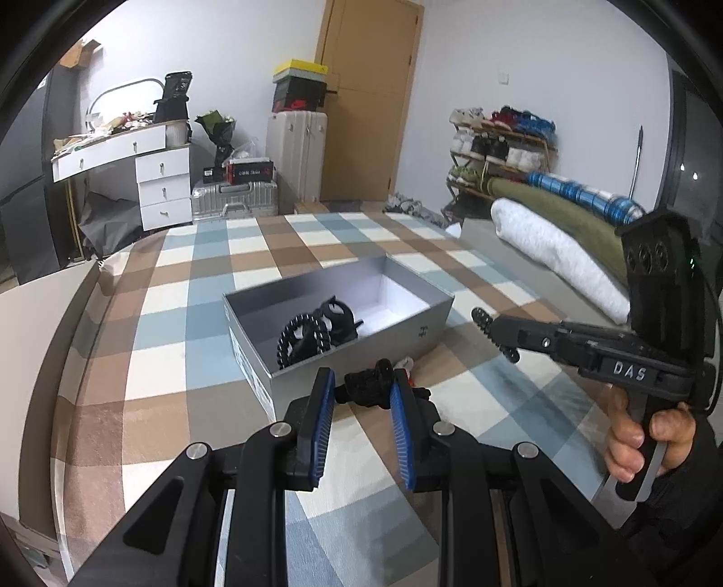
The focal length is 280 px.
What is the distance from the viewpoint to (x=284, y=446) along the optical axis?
7.3 centimetres

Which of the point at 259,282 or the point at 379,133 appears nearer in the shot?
the point at 259,282

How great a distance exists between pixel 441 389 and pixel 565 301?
0.335 meters

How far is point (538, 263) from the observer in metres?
0.433

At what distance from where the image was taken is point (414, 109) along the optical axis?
1.937 metres

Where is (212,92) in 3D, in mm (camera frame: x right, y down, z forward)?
(-1007, -1455, 1238)

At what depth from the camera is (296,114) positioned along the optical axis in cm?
128.2

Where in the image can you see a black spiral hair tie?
[300,337]

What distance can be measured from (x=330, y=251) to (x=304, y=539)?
1.297 ft

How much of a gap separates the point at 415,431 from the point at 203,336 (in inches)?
9.50

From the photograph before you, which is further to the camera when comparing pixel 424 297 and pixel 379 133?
pixel 379 133

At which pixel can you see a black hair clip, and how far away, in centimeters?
(368,385), 12.7 centimeters

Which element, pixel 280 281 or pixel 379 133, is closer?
pixel 280 281

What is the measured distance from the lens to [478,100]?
4.548ft

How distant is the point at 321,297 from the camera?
10.69 inches

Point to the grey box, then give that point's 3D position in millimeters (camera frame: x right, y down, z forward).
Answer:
(406, 334), at (36, 21, 220)

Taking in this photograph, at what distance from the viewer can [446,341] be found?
0.974 feet

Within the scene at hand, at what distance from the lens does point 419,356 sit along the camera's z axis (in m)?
0.265

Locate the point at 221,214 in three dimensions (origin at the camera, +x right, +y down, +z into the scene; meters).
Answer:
(-0.724, -0.482, 1.245)

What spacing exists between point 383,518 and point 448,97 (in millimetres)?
2366
